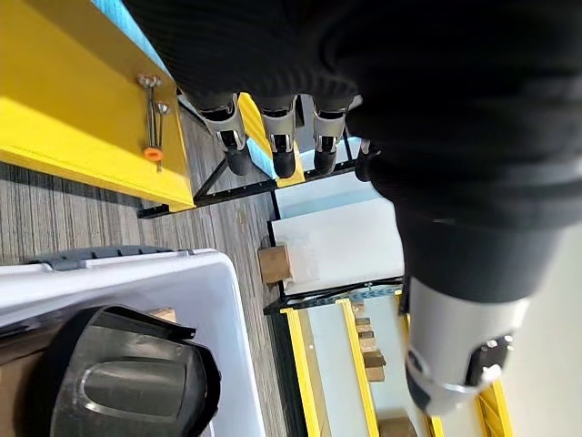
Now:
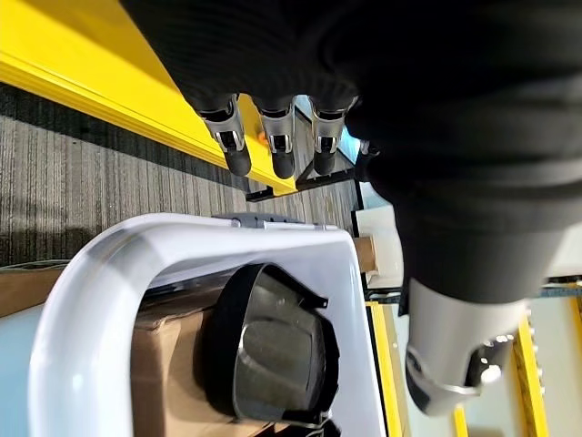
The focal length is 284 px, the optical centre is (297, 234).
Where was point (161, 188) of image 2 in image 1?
[19, 209]
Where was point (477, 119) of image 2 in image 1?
on the gripper
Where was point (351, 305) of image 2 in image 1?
[234, 326]
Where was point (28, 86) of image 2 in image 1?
out of view
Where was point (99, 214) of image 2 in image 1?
out of view
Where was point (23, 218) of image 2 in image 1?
out of view
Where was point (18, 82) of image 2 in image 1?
out of view
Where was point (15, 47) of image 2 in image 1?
out of view
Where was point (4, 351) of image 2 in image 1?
out of view
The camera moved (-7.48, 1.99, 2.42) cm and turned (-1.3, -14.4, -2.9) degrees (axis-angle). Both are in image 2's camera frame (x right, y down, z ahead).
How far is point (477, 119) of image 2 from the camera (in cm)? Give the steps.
In image 1: it moves with the camera, so can't triangulate
Depth: about 4.7 cm
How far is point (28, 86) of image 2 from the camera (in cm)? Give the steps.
In image 1: out of view, so can't triangulate
Depth: about 31.9 cm
